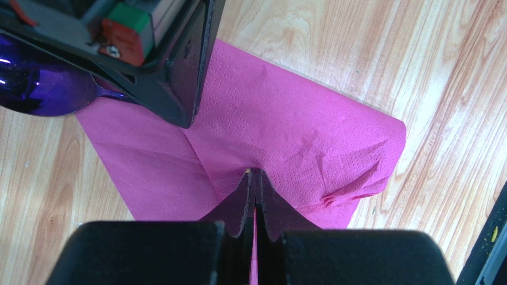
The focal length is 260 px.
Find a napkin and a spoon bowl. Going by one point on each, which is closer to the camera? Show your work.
Napkin: pixel (297, 131), depth ≈ 15.1 cm
Spoon bowl: pixel (35, 89), depth ≈ 12.0 cm
Comparison: 12.0 < 15.1
Answer: spoon bowl
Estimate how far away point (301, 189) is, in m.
0.158
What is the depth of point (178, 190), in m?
0.153
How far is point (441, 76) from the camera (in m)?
0.155
